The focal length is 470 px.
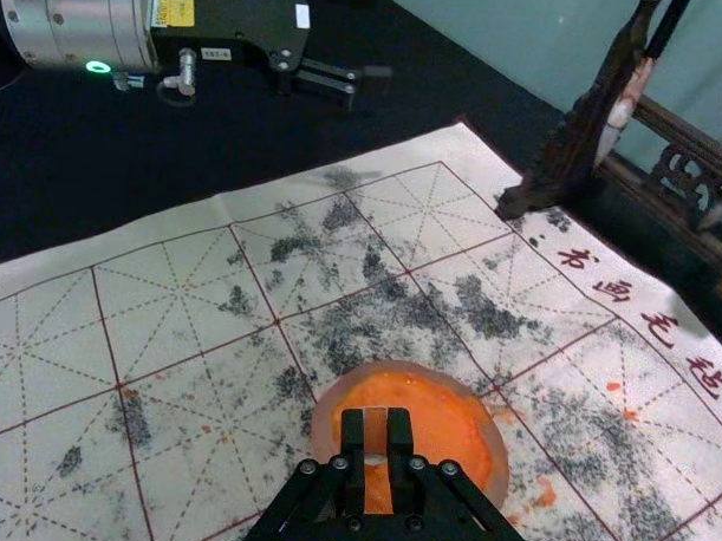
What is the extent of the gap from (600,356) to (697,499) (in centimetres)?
8.3

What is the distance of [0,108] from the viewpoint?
0.446 m

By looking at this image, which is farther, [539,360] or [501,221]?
[501,221]

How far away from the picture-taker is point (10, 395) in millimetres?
257

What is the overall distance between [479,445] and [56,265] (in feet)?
0.985

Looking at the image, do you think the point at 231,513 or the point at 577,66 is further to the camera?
the point at 577,66

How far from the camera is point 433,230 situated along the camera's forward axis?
358 mm

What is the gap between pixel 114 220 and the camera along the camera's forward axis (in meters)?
0.351

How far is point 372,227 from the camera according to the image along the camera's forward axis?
1.175 ft

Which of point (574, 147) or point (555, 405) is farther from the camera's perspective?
point (574, 147)

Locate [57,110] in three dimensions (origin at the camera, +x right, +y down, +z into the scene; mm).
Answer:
(-299, -158, 449)

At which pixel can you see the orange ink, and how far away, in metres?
[450,432], 0.239 metres

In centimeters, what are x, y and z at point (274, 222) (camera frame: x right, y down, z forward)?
(-6.6, -3.7, 35.8)

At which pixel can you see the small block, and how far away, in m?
(376, 434), 0.153 m

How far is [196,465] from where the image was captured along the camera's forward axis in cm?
23.8

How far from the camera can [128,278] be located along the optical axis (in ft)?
1.031

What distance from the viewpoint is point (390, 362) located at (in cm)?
26.7

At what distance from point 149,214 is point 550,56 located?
1.351 ft

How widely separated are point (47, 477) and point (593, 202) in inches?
16.36
